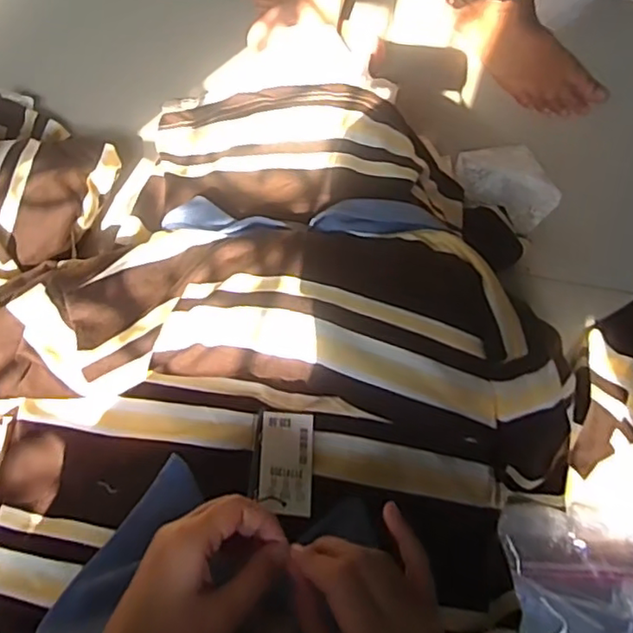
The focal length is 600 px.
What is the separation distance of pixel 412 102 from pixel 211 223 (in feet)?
1.110

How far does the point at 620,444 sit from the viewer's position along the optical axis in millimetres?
619

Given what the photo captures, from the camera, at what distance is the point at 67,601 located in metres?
0.410

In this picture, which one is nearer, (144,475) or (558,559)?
(144,475)

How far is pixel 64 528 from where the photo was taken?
440mm

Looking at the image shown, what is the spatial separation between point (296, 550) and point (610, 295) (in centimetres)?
47.5

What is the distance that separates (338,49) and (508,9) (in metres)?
0.228

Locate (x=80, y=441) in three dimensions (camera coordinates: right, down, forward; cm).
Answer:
(-18.1, 9.2, 46.1)

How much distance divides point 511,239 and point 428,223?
188 millimetres

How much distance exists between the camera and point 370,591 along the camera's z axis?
320 mm

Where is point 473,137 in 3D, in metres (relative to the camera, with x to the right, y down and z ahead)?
(0.180, -0.211, 0.702)

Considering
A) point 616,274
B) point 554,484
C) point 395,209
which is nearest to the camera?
point 395,209

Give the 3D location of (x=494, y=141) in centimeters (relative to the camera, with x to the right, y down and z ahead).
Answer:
(20.4, -20.9, 70.8)

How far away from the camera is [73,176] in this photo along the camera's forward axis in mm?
551

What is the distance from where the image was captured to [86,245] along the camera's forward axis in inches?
23.57

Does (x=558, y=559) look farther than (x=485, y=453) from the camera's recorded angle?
Yes

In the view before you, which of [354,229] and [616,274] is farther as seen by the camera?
[616,274]

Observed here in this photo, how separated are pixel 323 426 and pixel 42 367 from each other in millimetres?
207

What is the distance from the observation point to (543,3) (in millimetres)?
561

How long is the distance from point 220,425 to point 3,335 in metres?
0.180

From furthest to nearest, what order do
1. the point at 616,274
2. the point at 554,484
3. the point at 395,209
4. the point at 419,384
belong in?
the point at 616,274 → the point at 554,484 → the point at 395,209 → the point at 419,384

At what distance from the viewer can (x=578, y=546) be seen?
598mm

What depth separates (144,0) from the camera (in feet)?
2.308
